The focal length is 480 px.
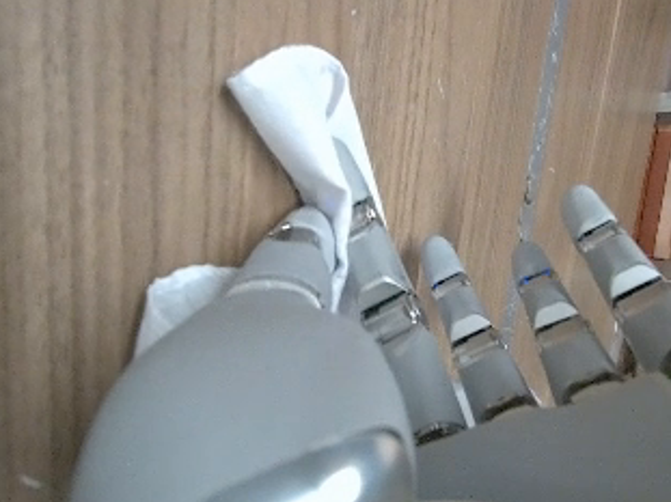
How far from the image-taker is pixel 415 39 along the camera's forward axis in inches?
7.32

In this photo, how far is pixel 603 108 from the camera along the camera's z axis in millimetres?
338

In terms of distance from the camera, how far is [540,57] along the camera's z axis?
25.9 cm

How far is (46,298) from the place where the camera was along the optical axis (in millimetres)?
117

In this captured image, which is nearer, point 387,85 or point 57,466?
point 57,466

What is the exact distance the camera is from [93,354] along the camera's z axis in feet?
0.41

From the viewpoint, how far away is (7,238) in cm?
11.1

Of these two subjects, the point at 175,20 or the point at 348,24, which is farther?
the point at 348,24

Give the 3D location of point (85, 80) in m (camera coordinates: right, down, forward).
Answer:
(-0.052, -0.033, 0.116)

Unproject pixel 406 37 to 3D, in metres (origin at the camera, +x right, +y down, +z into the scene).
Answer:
(0.028, -0.073, 0.183)

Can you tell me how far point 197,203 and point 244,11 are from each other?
0.05m

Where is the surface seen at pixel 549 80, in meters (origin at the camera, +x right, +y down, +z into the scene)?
(0.125, -0.091, 0.270)

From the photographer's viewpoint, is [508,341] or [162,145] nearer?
[162,145]

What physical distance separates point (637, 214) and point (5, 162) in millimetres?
506

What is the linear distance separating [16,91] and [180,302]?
53 mm

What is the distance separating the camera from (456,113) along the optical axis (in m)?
0.21

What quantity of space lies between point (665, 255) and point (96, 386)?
491mm

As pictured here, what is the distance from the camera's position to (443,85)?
202 mm

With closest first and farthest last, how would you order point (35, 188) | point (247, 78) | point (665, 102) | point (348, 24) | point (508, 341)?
point (35, 188) → point (247, 78) → point (348, 24) → point (508, 341) → point (665, 102)

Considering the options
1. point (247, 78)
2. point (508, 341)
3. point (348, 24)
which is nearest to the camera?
point (247, 78)

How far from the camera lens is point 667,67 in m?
0.43

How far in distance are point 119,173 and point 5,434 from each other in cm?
5.8
